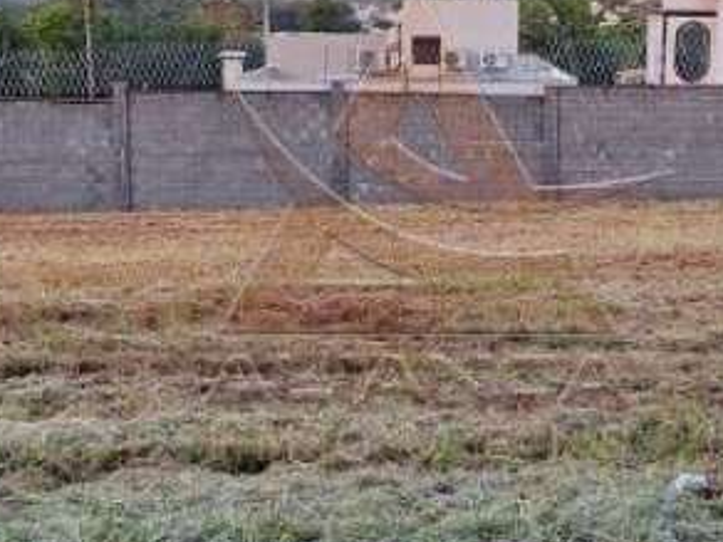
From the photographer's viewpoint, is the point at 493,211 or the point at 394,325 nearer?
the point at 394,325

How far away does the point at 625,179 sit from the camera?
1578 centimetres

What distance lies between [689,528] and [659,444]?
1.12m

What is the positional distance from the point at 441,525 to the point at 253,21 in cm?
2204

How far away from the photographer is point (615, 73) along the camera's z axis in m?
17.8

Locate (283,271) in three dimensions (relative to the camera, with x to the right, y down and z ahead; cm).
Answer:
(-56, 0, 984)

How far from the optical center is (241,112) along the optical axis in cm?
1531

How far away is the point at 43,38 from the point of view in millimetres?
29607

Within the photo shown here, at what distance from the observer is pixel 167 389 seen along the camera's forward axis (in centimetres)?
666

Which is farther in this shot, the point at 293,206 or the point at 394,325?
the point at 293,206

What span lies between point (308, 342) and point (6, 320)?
6.76ft

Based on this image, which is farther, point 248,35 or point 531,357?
point 248,35

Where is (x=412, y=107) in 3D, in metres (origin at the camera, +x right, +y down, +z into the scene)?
(0.58, -1.86, 15.29)

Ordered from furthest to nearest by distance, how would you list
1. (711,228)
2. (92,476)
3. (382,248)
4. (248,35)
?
(248,35) → (711,228) → (382,248) → (92,476)

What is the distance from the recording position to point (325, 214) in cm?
1260

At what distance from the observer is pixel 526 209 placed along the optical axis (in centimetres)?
1480

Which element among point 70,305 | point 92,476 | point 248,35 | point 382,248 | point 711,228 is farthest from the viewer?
point 248,35

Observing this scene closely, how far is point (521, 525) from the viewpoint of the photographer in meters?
4.56

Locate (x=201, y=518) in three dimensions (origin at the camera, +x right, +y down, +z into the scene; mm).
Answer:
(-537, 836, 4638)

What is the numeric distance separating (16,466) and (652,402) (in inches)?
112

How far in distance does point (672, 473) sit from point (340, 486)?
4.20 ft

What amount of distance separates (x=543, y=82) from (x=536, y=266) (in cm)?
711

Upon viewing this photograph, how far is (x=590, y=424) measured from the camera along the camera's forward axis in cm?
590
